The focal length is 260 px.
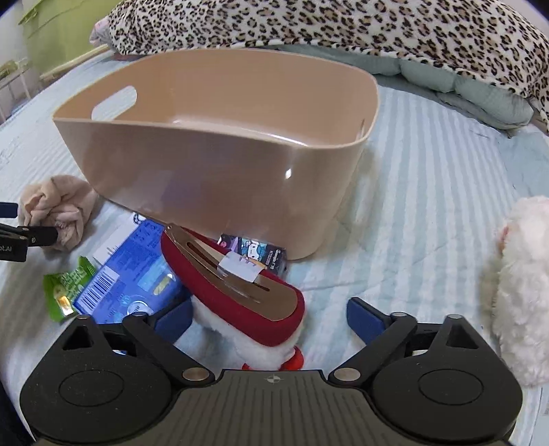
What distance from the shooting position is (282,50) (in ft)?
1.642

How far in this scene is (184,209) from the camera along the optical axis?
0.604 feet

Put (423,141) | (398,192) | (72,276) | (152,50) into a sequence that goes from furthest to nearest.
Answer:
(152,50)
(423,141)
(398,192)
(72,276)

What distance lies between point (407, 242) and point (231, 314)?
173 millimetres

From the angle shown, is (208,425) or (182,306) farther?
(182,306)

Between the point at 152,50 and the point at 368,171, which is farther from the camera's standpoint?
the point at 152,50

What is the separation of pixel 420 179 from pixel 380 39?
1.230ft

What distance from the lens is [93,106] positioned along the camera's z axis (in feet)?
0.701

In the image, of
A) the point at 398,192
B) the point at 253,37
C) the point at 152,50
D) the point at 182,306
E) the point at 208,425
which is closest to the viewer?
the point at 208,425

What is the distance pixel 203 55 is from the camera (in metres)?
0.259

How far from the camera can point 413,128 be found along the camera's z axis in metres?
0.347

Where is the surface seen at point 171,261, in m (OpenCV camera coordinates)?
(-0.064, 0.013, 0.150)

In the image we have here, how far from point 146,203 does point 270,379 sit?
0.627 ft

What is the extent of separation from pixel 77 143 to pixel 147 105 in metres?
0.165

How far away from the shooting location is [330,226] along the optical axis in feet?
0.747

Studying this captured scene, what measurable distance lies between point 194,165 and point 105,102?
22.2cm

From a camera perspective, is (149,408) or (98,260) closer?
(149,408)

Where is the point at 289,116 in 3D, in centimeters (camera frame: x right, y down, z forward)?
(1.9, -15.3, 29.0)

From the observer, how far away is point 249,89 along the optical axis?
28.1 centimetres

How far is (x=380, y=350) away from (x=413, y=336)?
0.022 m

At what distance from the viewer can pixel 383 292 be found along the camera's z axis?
0.620 feet

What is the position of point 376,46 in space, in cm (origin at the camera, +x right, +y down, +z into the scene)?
(22.1, -41.8, 40.4)

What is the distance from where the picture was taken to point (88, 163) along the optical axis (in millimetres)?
187
